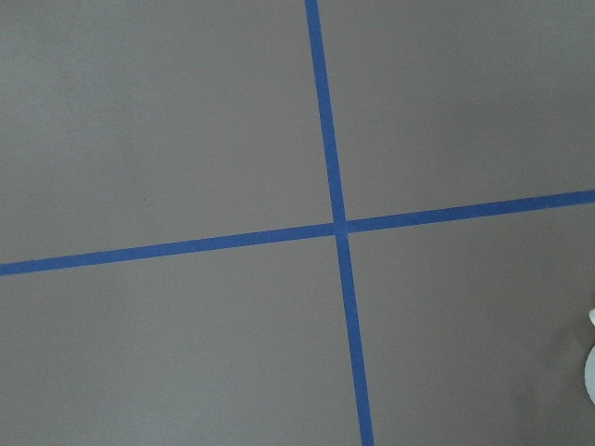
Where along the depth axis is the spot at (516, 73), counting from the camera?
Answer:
33.3 cm
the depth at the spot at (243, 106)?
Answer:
35.2 cm
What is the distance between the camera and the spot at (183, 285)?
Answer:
35.7 cm
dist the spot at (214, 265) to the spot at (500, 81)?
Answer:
26.8 cm
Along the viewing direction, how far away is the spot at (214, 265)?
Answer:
35.5 cm
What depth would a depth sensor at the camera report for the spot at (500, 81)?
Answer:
33.4 cm
